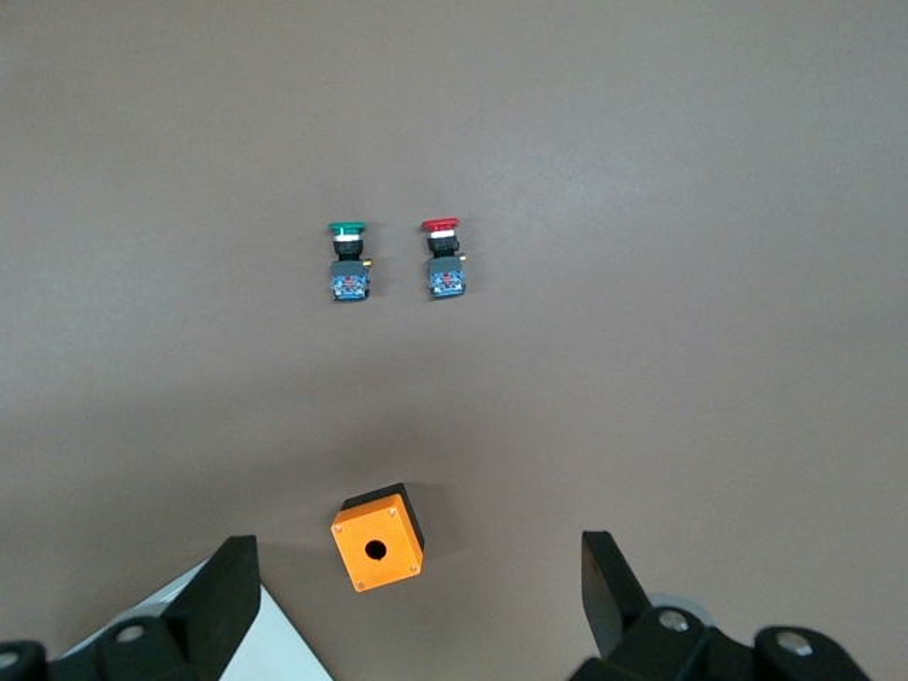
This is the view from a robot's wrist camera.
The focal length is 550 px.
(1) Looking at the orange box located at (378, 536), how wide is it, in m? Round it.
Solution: 0.08 m
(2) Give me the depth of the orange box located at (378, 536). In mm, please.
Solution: 557 mm
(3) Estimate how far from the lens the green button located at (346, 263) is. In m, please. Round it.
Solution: 0.55 m
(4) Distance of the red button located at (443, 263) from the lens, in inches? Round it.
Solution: 22 in
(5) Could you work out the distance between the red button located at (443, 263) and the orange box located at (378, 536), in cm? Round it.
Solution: 29 cm
